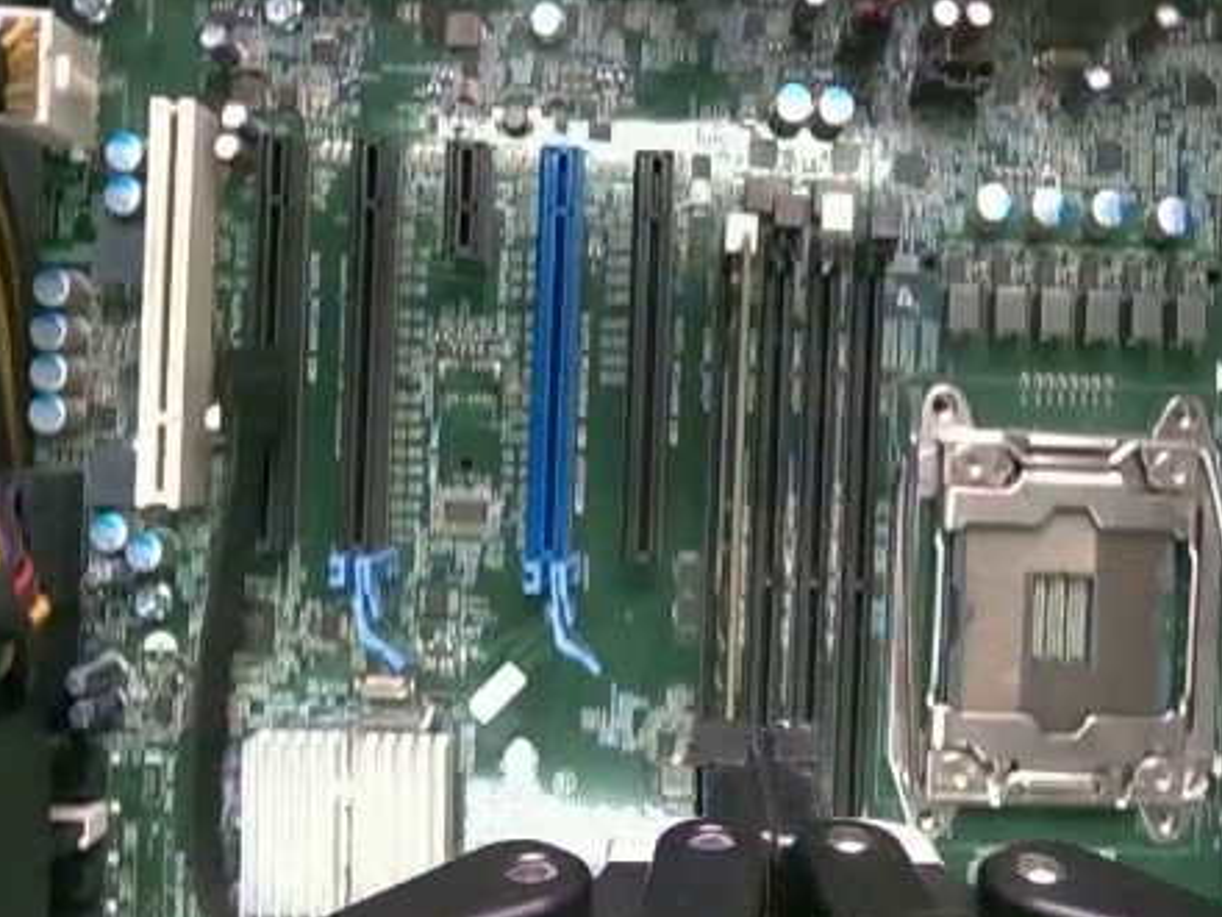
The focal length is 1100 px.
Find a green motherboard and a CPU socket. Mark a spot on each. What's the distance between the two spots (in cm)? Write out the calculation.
Green motherboard: at (426, 84), depth ≈ 24.5 cm
CPU socket: at (1053, 557), depth ≈ 24.8 cm
Gap across the image ≈ 17.8 cm
Depth gap = 24.8 - 24.5 = 0.3 cm
Total distance = √(gap across the image² + depth gap²) = √(17.8² + 0.3²) = 17.8 cm
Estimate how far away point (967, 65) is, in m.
0.238
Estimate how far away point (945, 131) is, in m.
0.250
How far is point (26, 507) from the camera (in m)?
0.219
